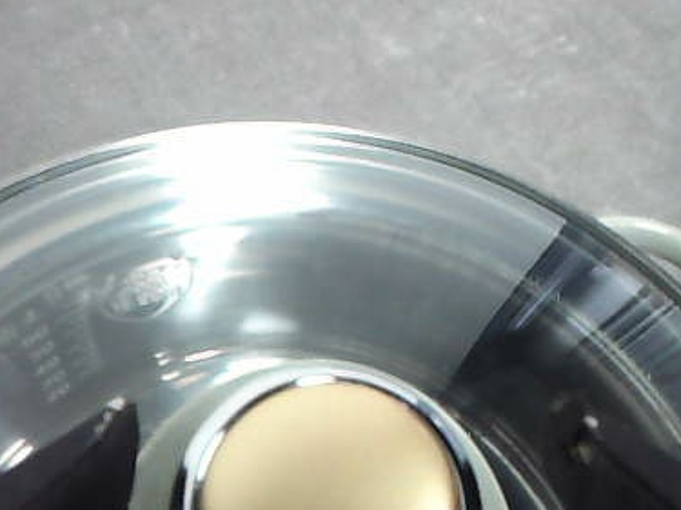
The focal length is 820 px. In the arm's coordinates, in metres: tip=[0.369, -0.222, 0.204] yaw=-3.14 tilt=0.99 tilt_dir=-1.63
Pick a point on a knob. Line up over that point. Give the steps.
Knob: at (327, 503)
Going straight down, the gripper lands at: (343, 425)
Offset right in the image ≈ -0.002 m
Offset up in the image ≈ -0.015 m
Image right, in the arm's axes = (cos(yaw), sin(yaw)) = (cos(-3.14), sin(-3.14)) = (-1.000, -0.002)
Image up, in the arm's axes = (-sin(yaw), cos(yaw)) = (0.002, -1.000)
Move = offset right × image right + offset up × image up = -0.002 × (-1.000, -0.002) + (-0.015) × (0.002, -1.000) = (0.002, 0.015) m
Target = tip + move = (0.369, -0.222) + (0.002, 0.015) = (0.371, -0.207) m
Distance to move = √(0.002² + 0.015²) = 0.015 m
Lined up to begin with (within 0.02 m)? 0.015 < 0.02, so yes
